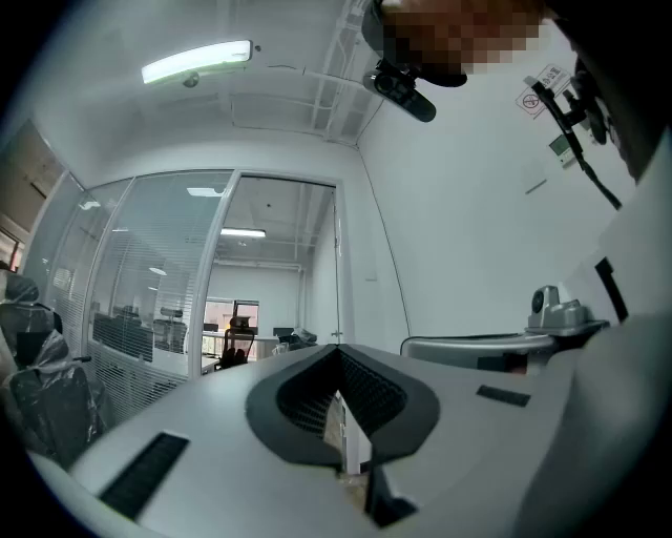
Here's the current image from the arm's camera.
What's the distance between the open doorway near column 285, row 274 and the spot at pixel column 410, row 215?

My estimate is 457 cm.

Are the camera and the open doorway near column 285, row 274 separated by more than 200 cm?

Yes.

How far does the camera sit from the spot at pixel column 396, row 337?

It's about 92 cm away.

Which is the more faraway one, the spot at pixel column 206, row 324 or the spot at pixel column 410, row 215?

The spot at pixel column 206, row 324.

